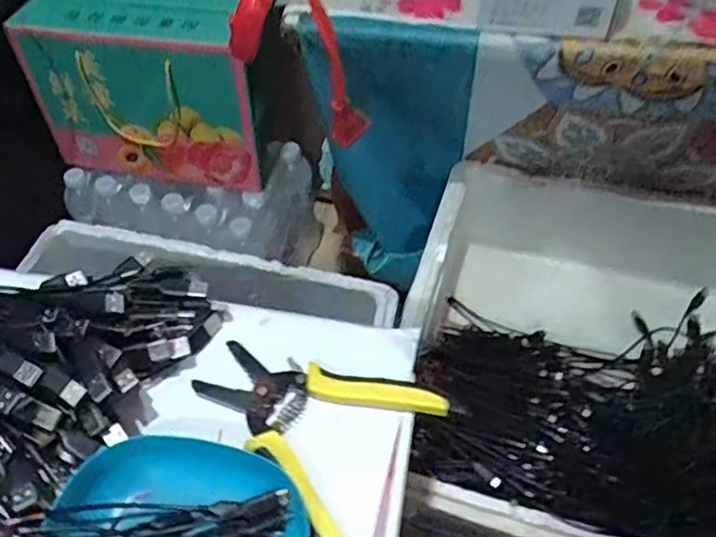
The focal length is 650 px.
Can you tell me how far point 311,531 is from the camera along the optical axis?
1.144 ft

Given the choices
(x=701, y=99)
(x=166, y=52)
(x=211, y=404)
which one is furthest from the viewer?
(x=166, y=52)

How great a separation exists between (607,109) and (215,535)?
58.1 centimetres

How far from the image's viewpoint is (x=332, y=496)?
1.460 feet

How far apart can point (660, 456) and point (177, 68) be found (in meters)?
0.685

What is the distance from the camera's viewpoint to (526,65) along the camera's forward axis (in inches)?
25.88

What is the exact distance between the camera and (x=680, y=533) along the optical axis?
0.668m

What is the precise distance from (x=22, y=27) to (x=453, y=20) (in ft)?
1.734

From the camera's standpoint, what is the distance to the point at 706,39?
0.645 m

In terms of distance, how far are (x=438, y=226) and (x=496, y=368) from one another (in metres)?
0.189

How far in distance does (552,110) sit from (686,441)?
0.371 meters

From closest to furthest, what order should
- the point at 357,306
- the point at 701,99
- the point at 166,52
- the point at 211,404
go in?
the point at 211,404, the point at 701,99, the point at 166,52, the point at 357,306

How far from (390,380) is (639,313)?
60.8 centimetres

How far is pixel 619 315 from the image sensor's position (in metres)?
0.915

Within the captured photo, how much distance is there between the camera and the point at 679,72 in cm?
64.6

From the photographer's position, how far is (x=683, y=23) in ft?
2.146

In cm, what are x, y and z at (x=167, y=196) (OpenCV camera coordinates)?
(-27.9, -10.6, 93.2)

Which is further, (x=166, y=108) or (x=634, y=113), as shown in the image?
(x=166, y=108)

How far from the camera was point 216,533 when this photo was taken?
34.9cm

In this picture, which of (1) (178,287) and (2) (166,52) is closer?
(1) (178,287)

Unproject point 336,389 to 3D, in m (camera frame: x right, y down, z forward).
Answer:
(-0.014, 0.076, 0.410)

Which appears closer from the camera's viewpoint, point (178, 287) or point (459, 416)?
point (178, 287)

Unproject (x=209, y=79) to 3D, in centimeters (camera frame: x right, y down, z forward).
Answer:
(-17.9, -22.8, 77.3)
